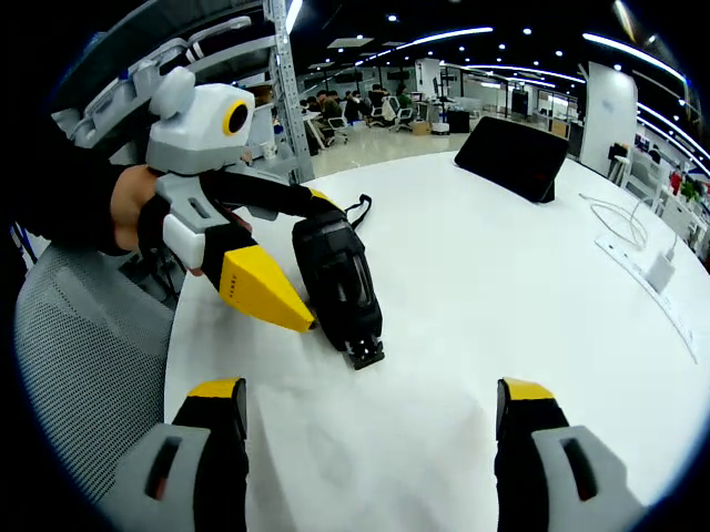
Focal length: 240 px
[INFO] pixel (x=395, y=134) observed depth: 4042 millimetres
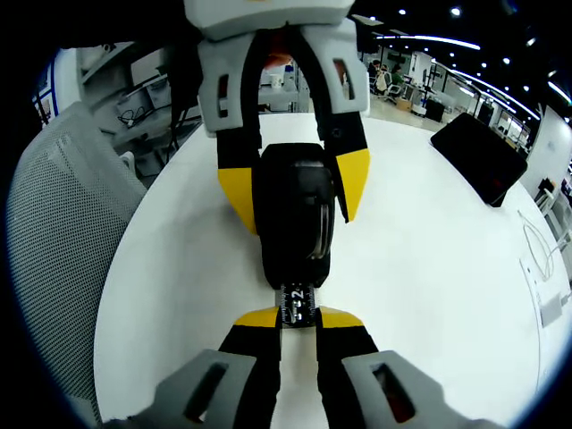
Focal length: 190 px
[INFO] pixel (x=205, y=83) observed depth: 80 millimetres
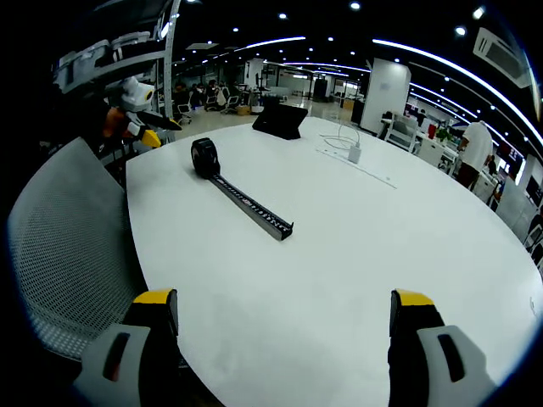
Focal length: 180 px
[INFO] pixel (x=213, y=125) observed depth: 3512 millimetres
